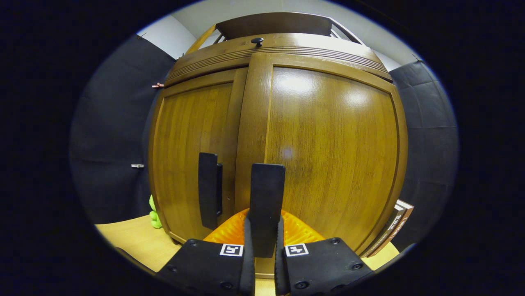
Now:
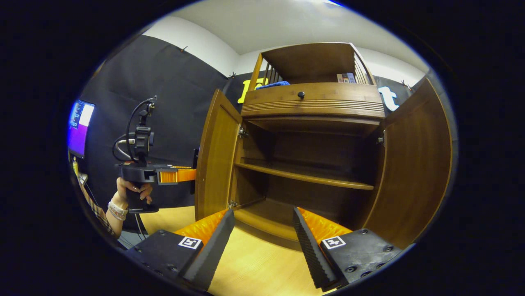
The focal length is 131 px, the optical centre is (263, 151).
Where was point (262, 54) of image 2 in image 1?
[217, 25]
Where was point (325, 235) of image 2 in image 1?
on the gripper
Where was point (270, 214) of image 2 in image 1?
hidden
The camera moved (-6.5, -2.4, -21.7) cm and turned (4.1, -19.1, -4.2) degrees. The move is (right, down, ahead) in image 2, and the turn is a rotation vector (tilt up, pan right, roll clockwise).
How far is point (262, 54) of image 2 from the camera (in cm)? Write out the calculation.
In image 1: (217, 25)
Lens distortion: too large to triangulate
Estimated depth ≈ 65.6 cm
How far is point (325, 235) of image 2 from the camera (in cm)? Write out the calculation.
In image 1: it moves with the camera, so can't triangulate
Estimated depth ≈ 7.6 cm
